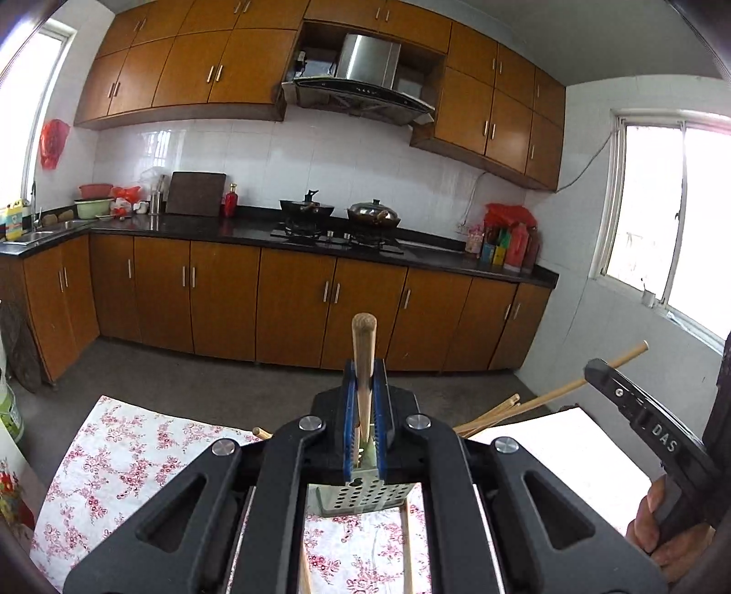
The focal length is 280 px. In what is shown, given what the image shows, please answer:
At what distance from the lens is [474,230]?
2.002 metres

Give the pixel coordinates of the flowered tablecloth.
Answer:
[114,453]

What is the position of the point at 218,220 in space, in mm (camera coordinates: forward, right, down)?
(1555, -920, -483)

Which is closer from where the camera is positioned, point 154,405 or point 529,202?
point 154,405

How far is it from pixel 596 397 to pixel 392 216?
1758mm

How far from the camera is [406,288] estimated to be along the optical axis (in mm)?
1512

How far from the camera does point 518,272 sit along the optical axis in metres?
1.786

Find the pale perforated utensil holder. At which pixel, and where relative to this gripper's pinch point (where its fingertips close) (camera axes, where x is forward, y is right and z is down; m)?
[361,498], offset (0.173, -0.004, 0.231)

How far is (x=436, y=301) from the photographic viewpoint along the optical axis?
5.180 ft

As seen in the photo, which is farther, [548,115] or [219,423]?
[548,115]

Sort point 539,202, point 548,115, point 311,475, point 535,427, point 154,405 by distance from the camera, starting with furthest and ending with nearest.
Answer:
point 539,202 > point 548,115 > point 154,405 > point 535,427 > point 311,475

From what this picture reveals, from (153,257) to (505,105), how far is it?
234.0 centimetres

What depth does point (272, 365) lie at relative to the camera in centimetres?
161.3

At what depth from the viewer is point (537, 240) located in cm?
182.3

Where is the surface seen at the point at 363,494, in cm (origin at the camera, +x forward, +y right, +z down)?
(29.7, -0.2, 25.3)

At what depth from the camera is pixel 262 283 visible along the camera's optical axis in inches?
53.05

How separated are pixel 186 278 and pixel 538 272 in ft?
7.687

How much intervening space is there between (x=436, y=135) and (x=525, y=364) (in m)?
1.780

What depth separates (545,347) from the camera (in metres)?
1.754
